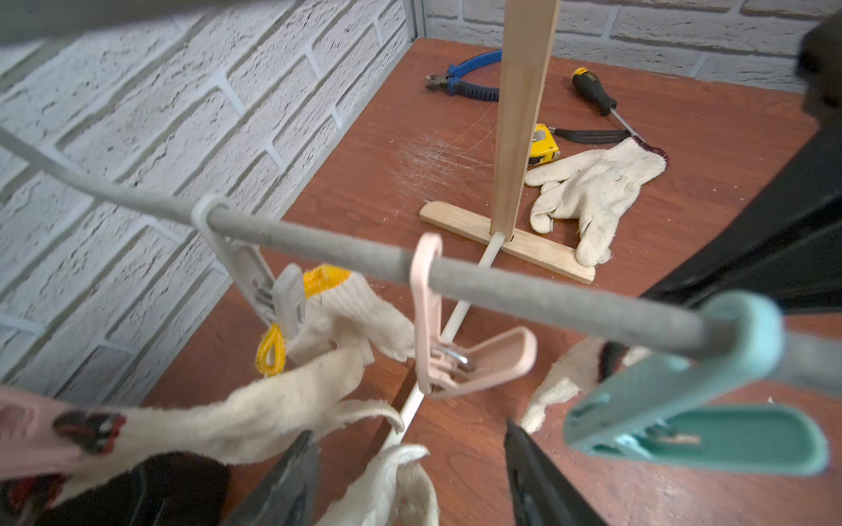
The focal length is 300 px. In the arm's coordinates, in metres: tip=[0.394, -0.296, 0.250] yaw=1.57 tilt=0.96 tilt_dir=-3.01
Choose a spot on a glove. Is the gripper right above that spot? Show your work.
Glove: pixel (603, 176)
Going straight down, the gripper lands at: (456, 438)
Offset right in the image ≈ 0.204 m
Offset up in the image ≈ 0.274 m
Image right, in the arm's axes = (cos(yaw), sin(yaw)) = (cos(1.57), sin(1.57)) = (0.001, 1.000)
Image up, in the arm's axes = (-sin(yaw), cos(yaw)) = (-1.000, 0.001)
Move = offset right × image right + offset up × image up = 0.204 × (0.001, 1.000) + 0.274 × (-1.000, 0.001) = (-0.274, 0.204) m
Goal = tip + move = (0.394, -0.296) + (-0.274, 0.204) = (0.120, -0.092) m
Length of the move = √((-0.274)² + 0.204²) = 0.342 m
Lined up (within 0.02 m)? 0.342 ≥ 0.02, so no
